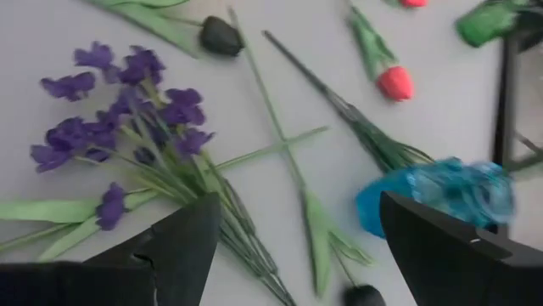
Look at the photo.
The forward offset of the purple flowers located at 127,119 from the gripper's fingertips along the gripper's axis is 11.3 centimeters.
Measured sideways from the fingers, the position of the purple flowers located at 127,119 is 12.4 centimeters to the left.
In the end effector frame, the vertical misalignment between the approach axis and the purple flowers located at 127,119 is 0.6 centimeters up.
